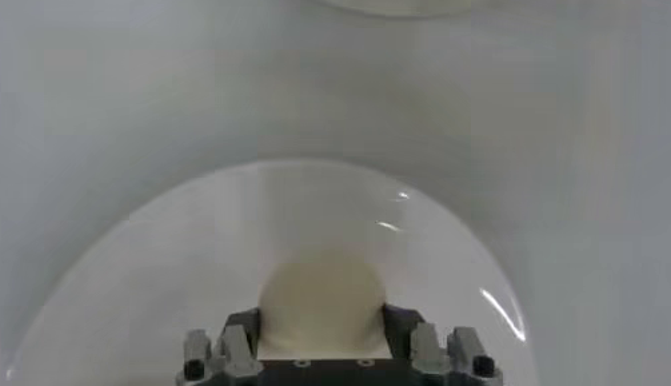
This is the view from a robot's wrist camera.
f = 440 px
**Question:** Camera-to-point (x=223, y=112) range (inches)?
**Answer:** 10.2

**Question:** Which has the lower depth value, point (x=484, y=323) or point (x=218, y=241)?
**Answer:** point (x=218, y=241)

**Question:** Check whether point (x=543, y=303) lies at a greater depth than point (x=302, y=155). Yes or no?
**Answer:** yes

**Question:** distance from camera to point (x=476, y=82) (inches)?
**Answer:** 12.1

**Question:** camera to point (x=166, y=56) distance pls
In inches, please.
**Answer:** 9.9

